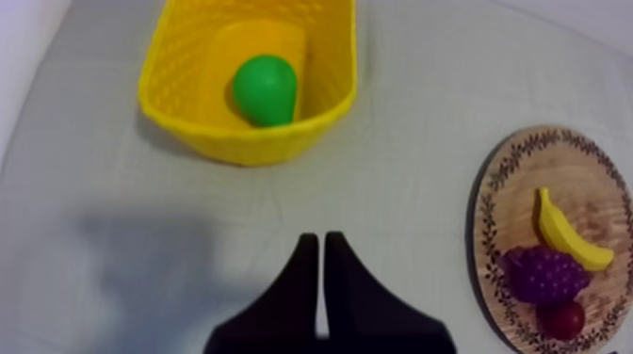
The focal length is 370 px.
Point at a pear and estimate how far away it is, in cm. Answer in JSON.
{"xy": [265, 88], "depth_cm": 35.8}
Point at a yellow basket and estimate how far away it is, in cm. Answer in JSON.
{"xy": [247, 151], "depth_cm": 32.3}
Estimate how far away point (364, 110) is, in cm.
43.2
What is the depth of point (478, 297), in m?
0.38
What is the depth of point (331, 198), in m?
0.40
